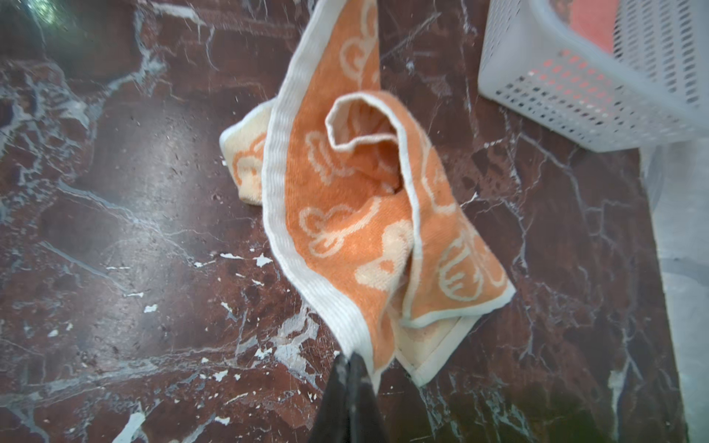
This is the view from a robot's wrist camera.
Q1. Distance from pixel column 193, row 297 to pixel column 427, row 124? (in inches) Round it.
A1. Around 11 inches, point to point.

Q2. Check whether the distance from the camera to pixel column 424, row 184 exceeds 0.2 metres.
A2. No.

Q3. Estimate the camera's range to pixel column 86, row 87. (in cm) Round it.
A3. Approximately 20 centimetres.

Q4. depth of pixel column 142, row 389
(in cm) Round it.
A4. It's about 17 centimetres away.

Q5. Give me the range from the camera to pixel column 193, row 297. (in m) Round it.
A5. It's 0.19 metres away.

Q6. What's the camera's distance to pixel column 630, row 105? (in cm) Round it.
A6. It's about 23 centimetres away.

